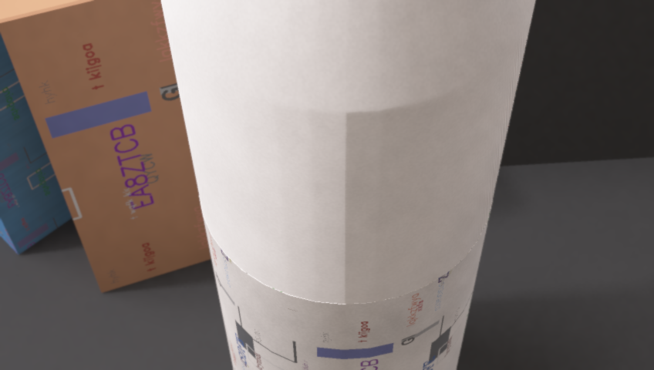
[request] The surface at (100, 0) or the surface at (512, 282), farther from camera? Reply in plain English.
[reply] That's the surface at (512, 282).
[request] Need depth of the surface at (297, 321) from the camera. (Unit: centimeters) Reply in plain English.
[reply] Approximately 26.5 cm.
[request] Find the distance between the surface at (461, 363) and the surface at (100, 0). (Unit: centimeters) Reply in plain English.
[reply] Around 22.0 cm, point to point.
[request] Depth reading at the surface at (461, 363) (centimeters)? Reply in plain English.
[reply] Depth: 41.2 cm.
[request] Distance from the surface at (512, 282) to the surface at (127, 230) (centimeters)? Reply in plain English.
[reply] Roughly 17.9 cm.
